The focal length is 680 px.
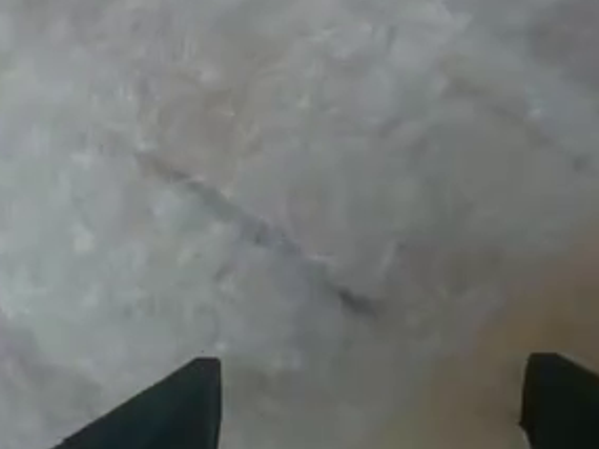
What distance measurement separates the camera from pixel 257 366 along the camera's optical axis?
4.65 inches

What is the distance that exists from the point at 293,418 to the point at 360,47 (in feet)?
0.210

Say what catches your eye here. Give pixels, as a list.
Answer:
- clear bubble-wrap sheet [53,156]

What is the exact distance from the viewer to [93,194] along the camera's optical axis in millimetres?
123

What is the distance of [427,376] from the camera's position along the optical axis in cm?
11.2

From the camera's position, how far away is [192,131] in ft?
0.389

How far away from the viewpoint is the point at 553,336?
10.9 centimetres

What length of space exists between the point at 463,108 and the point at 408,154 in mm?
11

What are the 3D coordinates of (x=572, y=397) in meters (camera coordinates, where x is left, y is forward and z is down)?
(-0.036, 0.088, 0.023)

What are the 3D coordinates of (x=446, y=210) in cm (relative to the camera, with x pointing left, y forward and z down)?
(-2.4, 11.1, -0.2)

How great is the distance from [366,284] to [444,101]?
3.2cm

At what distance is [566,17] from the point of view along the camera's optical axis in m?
0.106

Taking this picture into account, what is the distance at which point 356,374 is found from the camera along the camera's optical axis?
0.376 ft

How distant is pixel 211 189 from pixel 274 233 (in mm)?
13

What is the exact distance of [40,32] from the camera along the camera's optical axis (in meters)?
0.124
